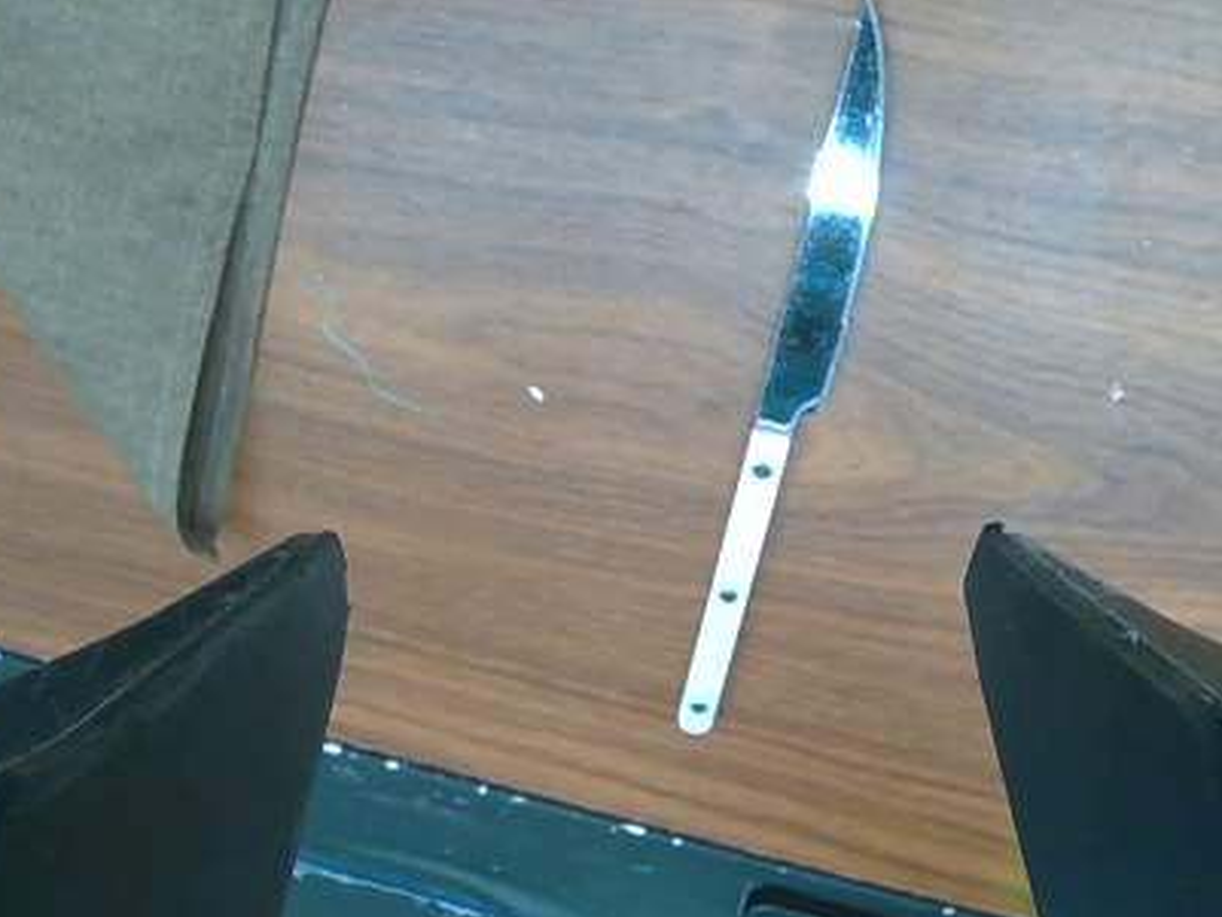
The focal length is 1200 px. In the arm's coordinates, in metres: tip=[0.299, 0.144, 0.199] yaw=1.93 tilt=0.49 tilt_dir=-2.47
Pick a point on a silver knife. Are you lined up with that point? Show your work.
Silver knife: at (845, 166)
Spot straight below the gripper: (777, 193)
Error right in the picture ≈ 0.017 m
Error up in the picture ≈ 0.009 m
Picture right, in the arm's axes = (cos(yaw), sin(yaw)) = (cos(1.93), sin(1.93)) = (-0.352, 0.936)
Picture up, in the arm's axes = (-sin(yaw), cos(yaw)) = (-0.936, -0.352)
Move = error right · picture right + error up · picture up = 0.017 · (-0.352, 0.936) + 0.009 · (-0.936, -0.352) = (-0.014, 0.013) m
Goal = tip + move = (0.299, 0.144) + (-0.014, 0.013) = (0.285, 0.157) m
Length of the move = √((-0.014)² + 0.013²) = 0.019 m
Lined up (within 0.02 m)? 0.019 < 0.02, so yes
